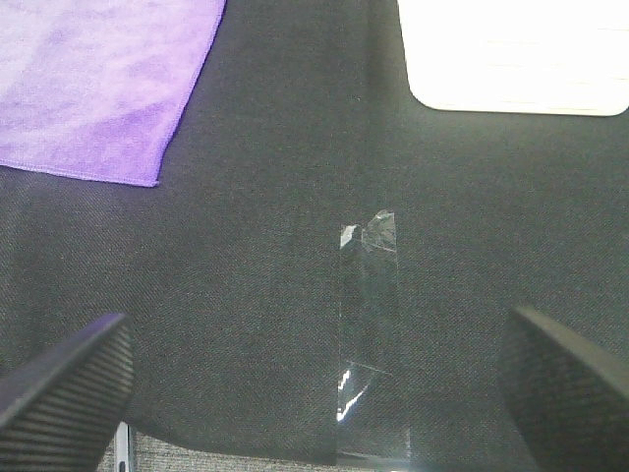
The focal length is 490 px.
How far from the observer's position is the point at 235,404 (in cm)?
31.2

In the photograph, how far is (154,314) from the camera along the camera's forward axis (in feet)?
1.118

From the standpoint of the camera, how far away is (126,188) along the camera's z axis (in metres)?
0.398

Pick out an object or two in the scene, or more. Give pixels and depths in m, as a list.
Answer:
- black mat (257, 274): 0.361 m
- purple cloth (97, 79): 0.458 m
- white box (512, 54): 0.513 m

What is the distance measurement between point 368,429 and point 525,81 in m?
0.370

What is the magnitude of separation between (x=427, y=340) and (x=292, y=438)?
111 mm

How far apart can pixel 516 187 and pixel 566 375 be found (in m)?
0.354

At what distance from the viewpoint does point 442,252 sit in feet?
1.250

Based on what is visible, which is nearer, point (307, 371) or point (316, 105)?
point (307, 371)

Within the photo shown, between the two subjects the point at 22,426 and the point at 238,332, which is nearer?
the point at 22,426

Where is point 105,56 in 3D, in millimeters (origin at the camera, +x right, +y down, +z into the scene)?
(-199, -155, 473)

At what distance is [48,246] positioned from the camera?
0.365m

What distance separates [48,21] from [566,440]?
55.8cm

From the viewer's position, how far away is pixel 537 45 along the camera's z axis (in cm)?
52.4

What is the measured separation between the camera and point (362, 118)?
1.492ft

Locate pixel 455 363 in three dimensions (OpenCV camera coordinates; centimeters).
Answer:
(9.5, 9.8, 33.4)

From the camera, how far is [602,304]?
0.364 m
